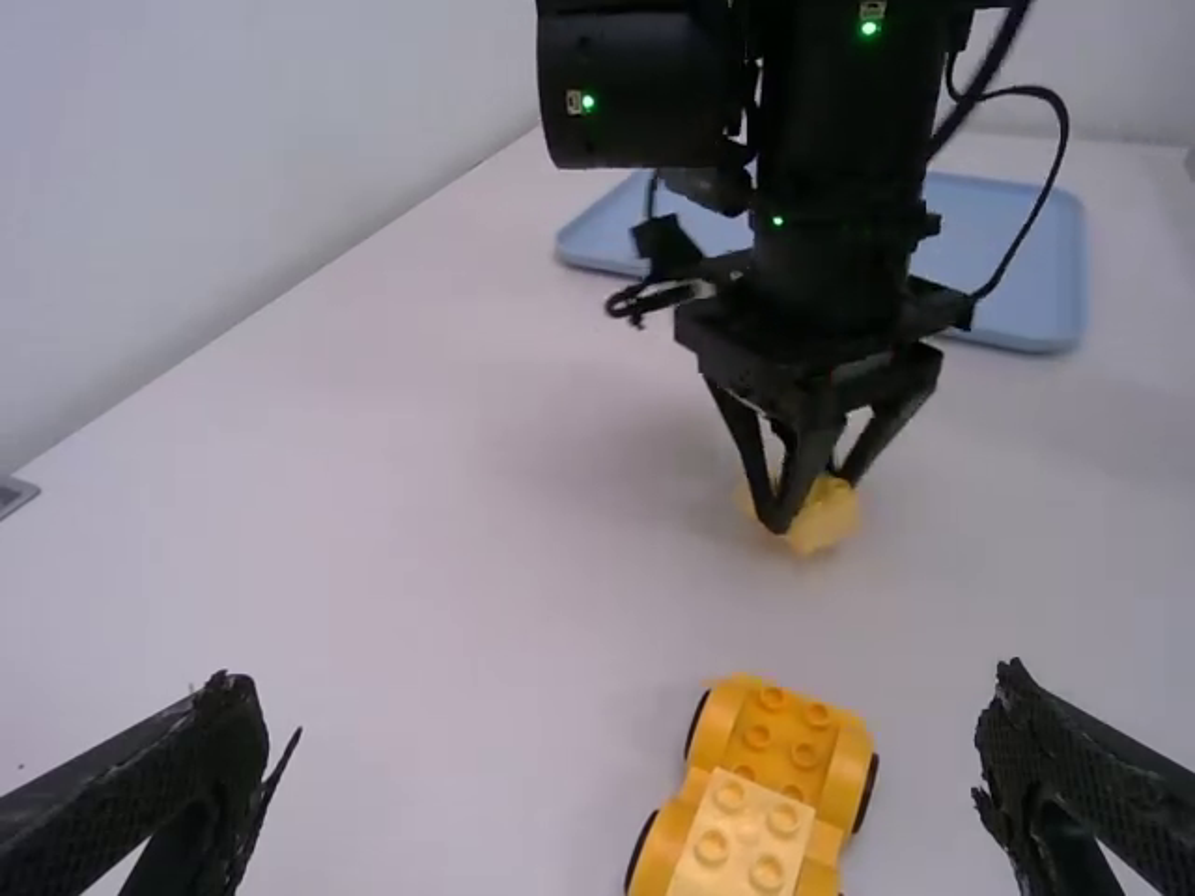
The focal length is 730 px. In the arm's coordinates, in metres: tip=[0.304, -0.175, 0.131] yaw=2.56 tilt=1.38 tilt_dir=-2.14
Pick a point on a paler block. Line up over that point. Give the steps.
Paler block: pixel (745, 837)
Spot straight below the gripper: below the image
Error right in the image ≈ 0.026 m
Error up in the image ≈ 0.043 m
Image right, in the arm's axes = (cos(yaw), sin(yaw)) = (cos(2.56), sin(2.56)) = (-0.836, 0.549)
Image up, in the arm's axes = (-sin(yaw), cos(yaw)) = (-0.549, -0.836)
Move = error right × image right + error up × image up = 0.026 × (-0.836, 0.549) + 0.043 × (-0.549, -0.836) = (-0.045, -0.022) m
New position = tip + move = (0.304, -0.175) + (-0.045, -0.022) = (0.259, -0.197) m
Distance to move = √((-0.045)² + (-0.022)²) = 0.050 m
Lined up before moving (within 0.02 m)? 0.050 ≥ 0.02, so no
